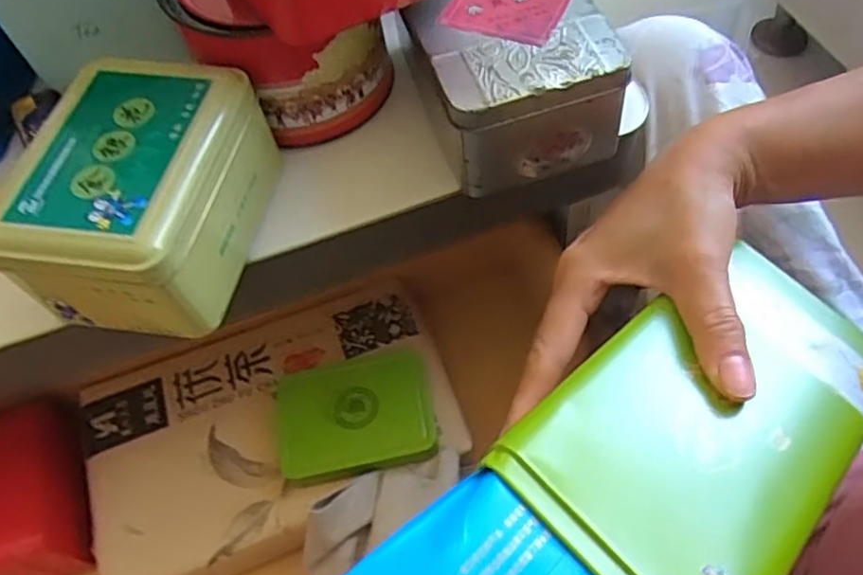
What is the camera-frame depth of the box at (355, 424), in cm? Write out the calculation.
Opposite edges: (275, 433), (432, 397)
Actual span across the view ≈ 10.6 cm
Span in the image = √((432 − 275)² + (433 − 397)²) = 161 px
Focal length ≈ 690 px
Distance = focal length × actual span ÷ span in the image = 690 × 10.6 ÷ 161 = 45.4 cm
